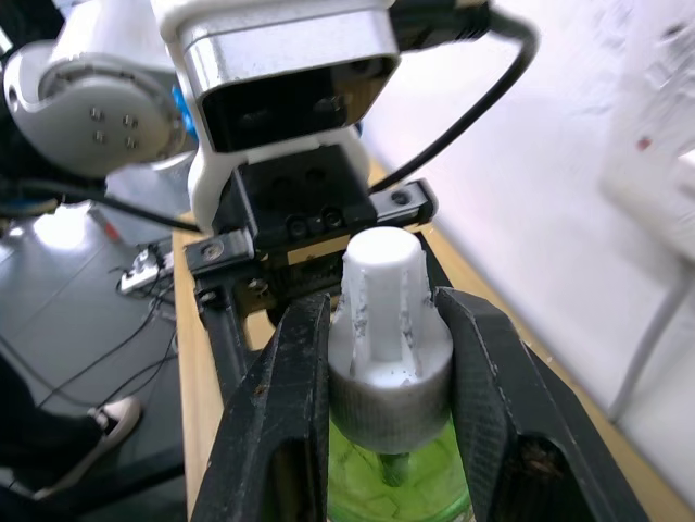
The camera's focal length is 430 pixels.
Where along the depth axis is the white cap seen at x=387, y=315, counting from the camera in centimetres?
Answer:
7.5 cm.
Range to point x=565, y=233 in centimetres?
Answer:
30.3 cm.
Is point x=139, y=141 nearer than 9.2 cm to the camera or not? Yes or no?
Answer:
No.
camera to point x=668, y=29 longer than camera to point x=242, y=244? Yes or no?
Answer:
Yes.
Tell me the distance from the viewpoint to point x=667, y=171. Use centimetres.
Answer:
18.4 cm.
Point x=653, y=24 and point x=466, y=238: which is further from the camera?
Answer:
Point x=466, y=238.
